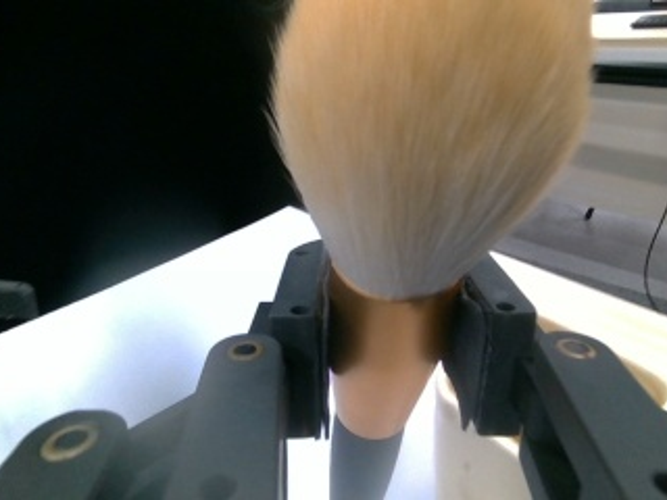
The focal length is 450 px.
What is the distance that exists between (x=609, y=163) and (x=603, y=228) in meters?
0.492

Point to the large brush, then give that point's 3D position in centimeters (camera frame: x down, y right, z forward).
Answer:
(426, 146), at (-1.3, 1.2, 5.8)

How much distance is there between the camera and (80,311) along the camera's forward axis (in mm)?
481

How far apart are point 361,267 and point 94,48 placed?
1.073 meters

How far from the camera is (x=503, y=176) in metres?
0.061

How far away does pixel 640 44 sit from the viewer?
1.090 metres

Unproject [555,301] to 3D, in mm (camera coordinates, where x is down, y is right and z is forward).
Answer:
(49, 211, 423)

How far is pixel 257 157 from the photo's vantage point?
1.246 metres

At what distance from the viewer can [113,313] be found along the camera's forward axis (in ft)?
1.537

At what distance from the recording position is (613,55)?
110.2 centimetres

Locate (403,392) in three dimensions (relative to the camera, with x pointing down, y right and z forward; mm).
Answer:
(30, 15, 95)

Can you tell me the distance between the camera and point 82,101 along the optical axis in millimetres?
944

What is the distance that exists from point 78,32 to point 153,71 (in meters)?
0.157

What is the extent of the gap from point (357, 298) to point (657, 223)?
59.49 inches

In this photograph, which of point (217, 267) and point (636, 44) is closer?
point (217, 267)

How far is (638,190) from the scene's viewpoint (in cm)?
125.9

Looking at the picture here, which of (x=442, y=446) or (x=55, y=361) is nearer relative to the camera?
(x=442, y=446)

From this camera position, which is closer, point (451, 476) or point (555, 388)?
point (555, 388)
